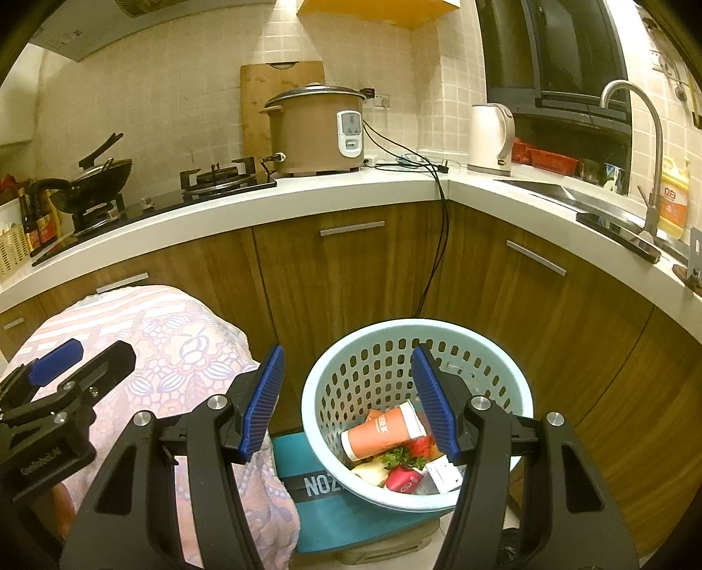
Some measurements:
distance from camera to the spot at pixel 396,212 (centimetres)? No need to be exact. approx. 57 centimetres
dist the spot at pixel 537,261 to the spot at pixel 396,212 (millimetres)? approx. 314 millimetres
